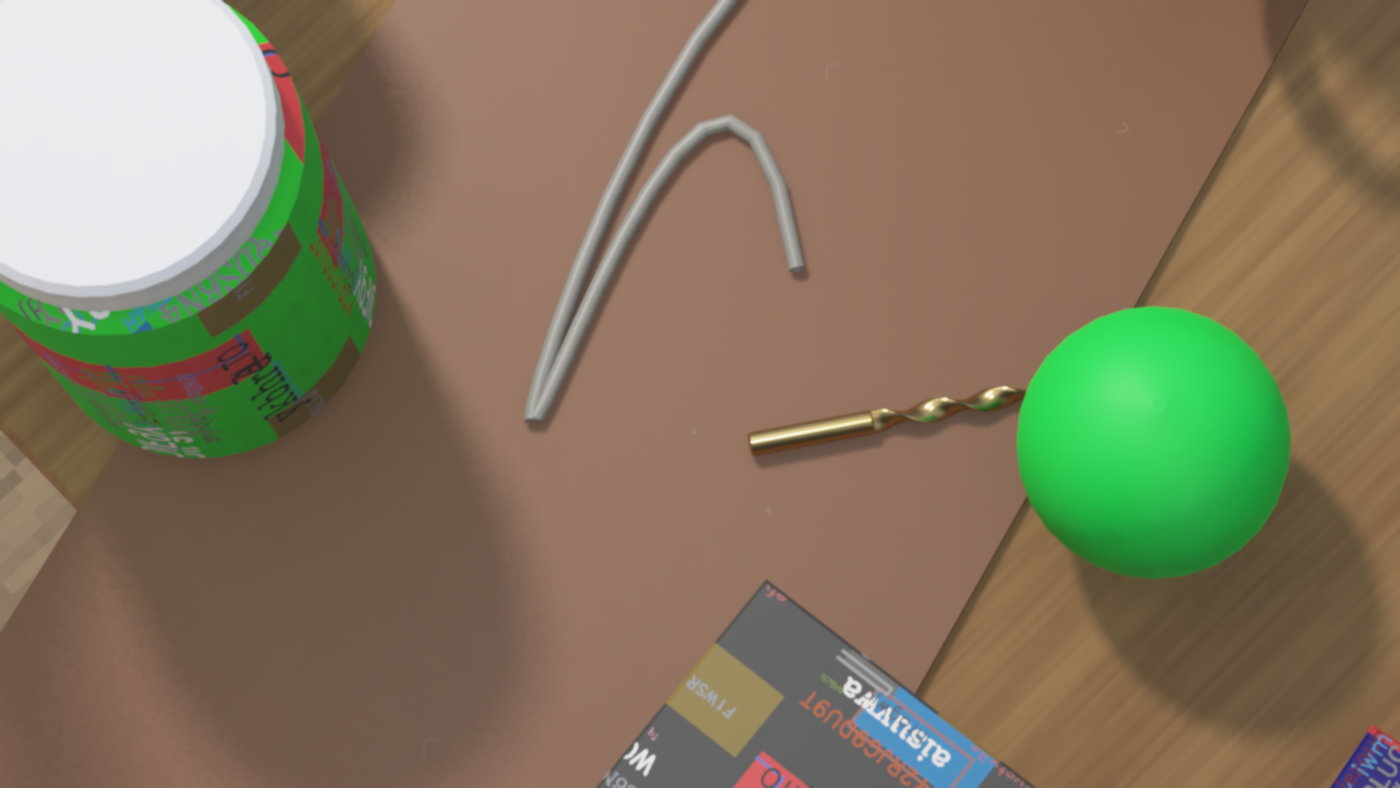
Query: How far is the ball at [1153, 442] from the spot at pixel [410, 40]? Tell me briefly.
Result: Looks like 24.0 cm.
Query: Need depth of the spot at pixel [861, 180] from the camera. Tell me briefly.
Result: I'd say 99.5 cm.
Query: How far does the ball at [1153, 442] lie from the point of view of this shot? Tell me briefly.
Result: Around 90.2 cm.
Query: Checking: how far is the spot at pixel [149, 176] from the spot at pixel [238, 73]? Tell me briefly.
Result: Looks like 3.1 cm.
